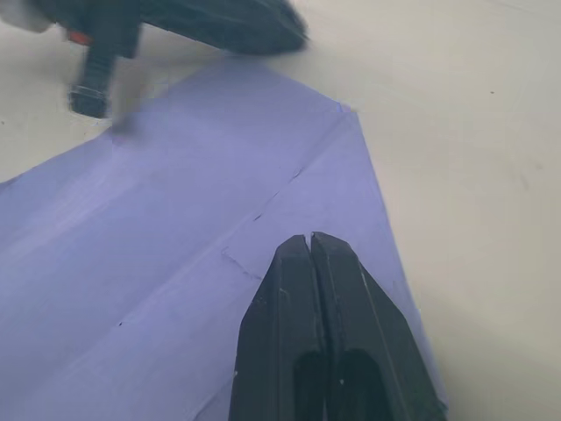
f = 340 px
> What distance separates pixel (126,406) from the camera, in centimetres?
roughly 8.2 cm
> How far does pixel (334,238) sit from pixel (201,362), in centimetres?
roughly 4.6 cm
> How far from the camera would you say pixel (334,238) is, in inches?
roughly 3.3 in
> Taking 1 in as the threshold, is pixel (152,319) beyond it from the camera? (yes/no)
yes
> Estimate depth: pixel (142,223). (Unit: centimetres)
roughly 11.3 cm
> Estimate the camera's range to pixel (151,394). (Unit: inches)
roughly 3.2 in
